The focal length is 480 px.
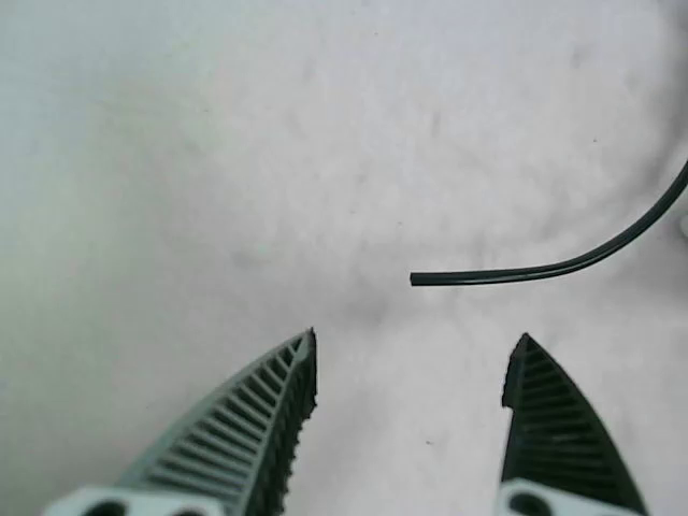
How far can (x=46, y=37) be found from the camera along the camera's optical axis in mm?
194

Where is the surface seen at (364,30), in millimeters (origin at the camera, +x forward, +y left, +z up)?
(180, -8, 84)

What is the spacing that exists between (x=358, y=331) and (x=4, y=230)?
0.137 meters

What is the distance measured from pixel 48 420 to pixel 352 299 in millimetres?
112

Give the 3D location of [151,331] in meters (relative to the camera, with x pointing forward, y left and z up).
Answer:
(0.168, 0.067, -0.026)

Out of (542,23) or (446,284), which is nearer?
(446,284)

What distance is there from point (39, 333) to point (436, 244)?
0.469ft

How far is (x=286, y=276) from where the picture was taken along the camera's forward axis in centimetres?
16.7

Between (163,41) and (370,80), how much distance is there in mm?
82

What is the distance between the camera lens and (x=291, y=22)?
184 mm

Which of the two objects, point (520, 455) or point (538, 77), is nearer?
point (520, 455)

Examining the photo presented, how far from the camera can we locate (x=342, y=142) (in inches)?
6.83

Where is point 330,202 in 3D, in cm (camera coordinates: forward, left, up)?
(17.0, 0.5, 1.9)

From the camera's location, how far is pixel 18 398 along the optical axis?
16.9cm

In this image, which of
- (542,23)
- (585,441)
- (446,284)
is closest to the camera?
(585,441)

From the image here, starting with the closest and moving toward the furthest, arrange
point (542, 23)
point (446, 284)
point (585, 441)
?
point (585, 441) → point (446, 284) → point (542, 23)

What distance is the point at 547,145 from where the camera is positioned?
0.171 metres

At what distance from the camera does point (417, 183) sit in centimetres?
16.8

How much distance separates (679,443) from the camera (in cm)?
15.7

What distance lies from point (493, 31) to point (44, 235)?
18.1cm

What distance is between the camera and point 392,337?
0.525ft

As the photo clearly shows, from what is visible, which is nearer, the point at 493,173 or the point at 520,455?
the point at 520,455

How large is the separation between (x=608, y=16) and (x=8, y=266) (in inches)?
9.41
